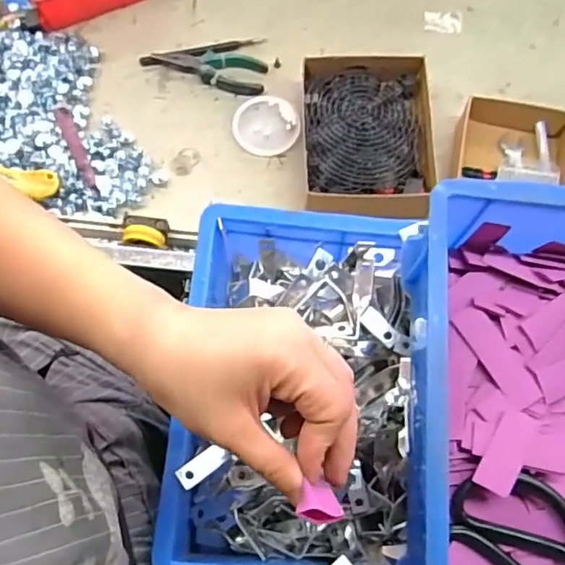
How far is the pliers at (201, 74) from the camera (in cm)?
76.8
